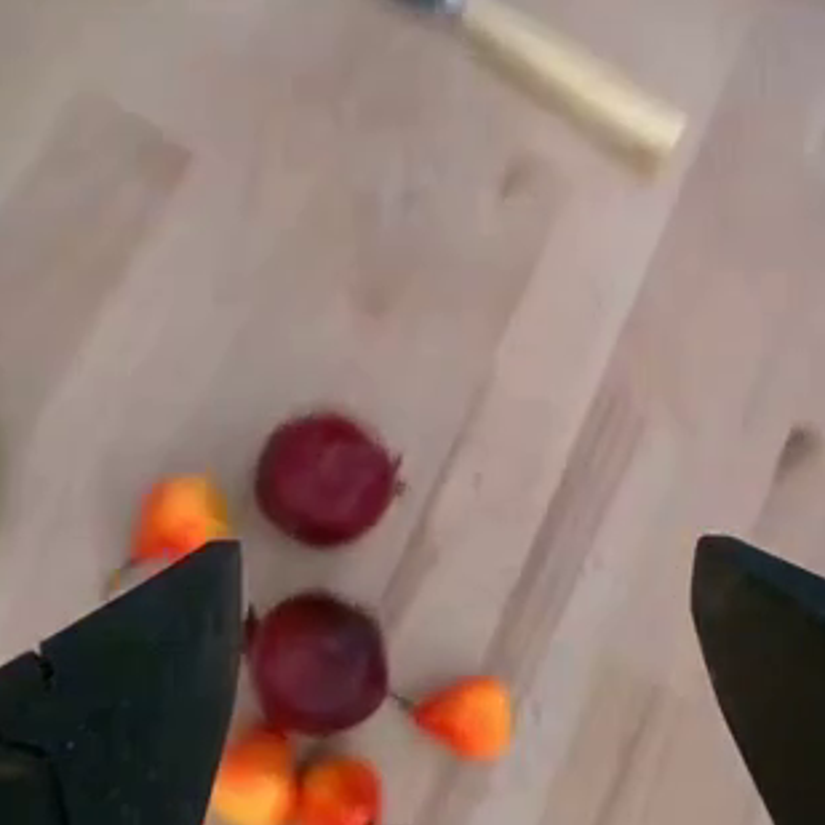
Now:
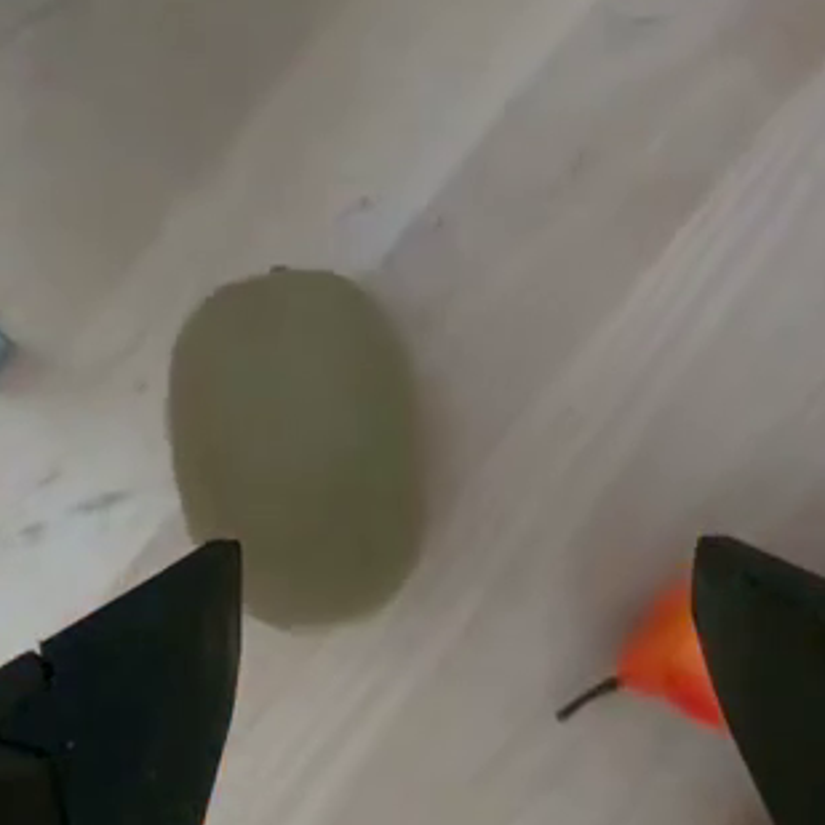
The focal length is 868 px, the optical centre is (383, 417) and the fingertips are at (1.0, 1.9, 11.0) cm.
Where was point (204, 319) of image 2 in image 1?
out of view
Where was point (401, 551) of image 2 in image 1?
out of view
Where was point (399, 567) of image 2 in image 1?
out of view
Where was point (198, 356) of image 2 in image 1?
out of view
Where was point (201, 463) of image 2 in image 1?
out of view
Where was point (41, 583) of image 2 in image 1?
out of view
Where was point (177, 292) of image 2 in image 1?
out of view
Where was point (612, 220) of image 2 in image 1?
[75, 283]
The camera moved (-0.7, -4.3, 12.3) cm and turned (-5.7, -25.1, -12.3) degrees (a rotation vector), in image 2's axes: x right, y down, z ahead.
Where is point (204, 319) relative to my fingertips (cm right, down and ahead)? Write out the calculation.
Same point in image 1: out of view, so can't triangulate
Depth by eye ≈ 17.8 cm
Right of the camera = (x - centre x) × depth / focal length = (204 - 383) × 17.8 / 868 = -3.7 cm
Down from the camera = (y - centre y) × depth / focal length = (319 - 417) × 17.8 / 868 = -2.0 cm
Offset = (right, down, depth) - fingertips = (-3.7, -2.0, 17.8) - (1.0, 1.9, 11.0) = (-4.7, -3.9, 6.8) cm
Between the fingers? no
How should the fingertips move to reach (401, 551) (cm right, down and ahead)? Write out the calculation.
Same point in image 1: out of view, so can't triangulate
Depth by eye ≈ 18.0 cm
Right of the camera = (x - centre x) × depth / focal length = (401 - 383) × 18.0 / 868 = 0.4 cm
Down from the camera = (y - centre y) × depth / focal length = (551 - 417) × 18.0 / 868 = 2.8 cm
Offset = (right, down, depth) - fingertips = (0.4, 2.8, 18.0) - (1.0, 1.9, 11.0) = (-0.6, 0.9, 7.0) cm
Between the fingers? no
